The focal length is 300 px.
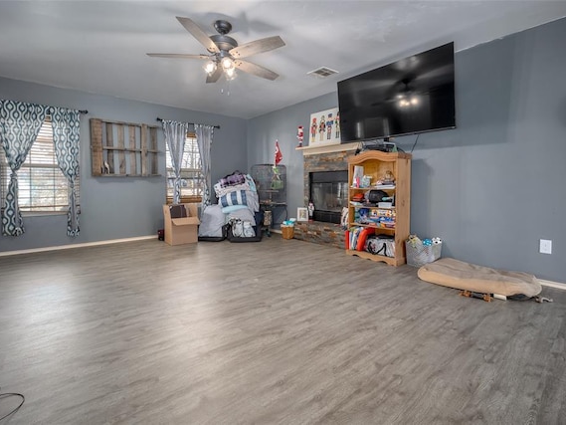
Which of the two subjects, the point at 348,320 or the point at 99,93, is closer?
the point at 348,320

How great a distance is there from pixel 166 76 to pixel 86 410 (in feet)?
13.4

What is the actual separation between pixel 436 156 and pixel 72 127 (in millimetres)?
5417

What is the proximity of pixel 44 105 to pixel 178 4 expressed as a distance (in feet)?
11.4

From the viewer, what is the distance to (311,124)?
5.33 meters

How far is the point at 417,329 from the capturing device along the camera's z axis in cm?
208

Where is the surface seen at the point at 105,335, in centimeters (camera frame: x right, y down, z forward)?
(-117, 82, 203)

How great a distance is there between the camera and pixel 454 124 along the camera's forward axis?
10.6 feet

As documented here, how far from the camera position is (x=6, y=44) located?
3360 millimetres

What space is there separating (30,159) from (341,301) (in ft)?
16.5

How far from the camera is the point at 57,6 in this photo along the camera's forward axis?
8.68 ft

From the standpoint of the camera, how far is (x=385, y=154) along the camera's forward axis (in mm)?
3789

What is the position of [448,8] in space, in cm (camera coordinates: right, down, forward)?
(144, -178, 263)

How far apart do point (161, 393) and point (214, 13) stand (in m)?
2.90

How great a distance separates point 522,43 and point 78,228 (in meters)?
6.37

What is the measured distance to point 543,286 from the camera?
2.93m

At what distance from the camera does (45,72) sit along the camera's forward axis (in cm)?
418

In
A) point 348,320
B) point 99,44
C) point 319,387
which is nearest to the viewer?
point 319,387

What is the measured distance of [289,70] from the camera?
405 cm

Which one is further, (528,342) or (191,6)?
(191,6)

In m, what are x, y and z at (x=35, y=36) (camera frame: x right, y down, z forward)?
(-2.54, -1.81, 3.17)

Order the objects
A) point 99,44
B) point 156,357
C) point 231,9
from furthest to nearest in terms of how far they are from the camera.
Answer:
point 99,44
point 231,9
point 156,357

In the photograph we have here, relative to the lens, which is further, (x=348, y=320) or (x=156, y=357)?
(x=348, y=320)
